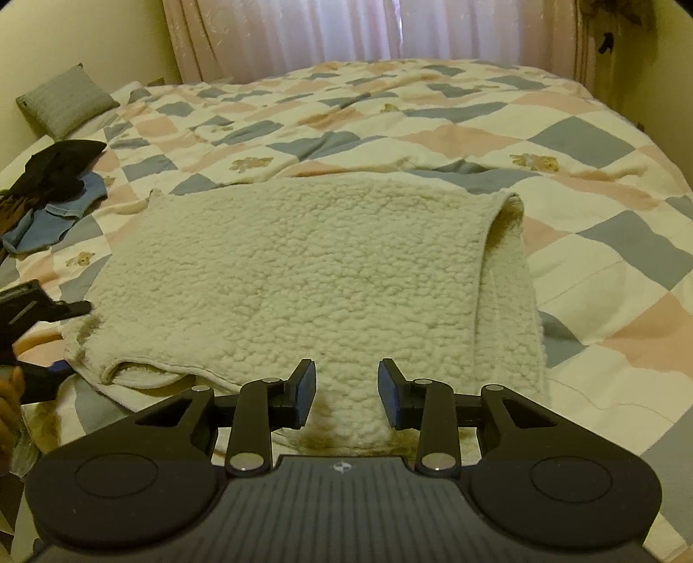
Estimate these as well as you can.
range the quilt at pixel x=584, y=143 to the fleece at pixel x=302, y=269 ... 541 mm
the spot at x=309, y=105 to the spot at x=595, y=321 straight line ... 760 mm
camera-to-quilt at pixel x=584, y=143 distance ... 409 mm
